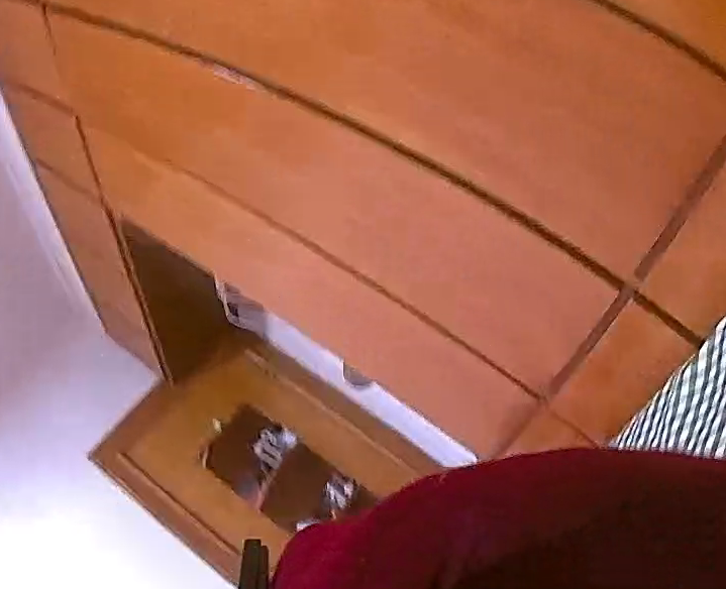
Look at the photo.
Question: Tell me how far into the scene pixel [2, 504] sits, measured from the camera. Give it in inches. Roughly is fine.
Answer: 99

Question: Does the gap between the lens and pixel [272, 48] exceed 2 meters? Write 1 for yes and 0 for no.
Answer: 0

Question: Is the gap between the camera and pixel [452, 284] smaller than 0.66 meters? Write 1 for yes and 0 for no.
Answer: 0

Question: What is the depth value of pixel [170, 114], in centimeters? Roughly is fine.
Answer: 132

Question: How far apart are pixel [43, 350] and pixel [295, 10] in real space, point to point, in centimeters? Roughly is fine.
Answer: 267

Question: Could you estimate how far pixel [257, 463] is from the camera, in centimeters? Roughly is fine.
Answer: 279

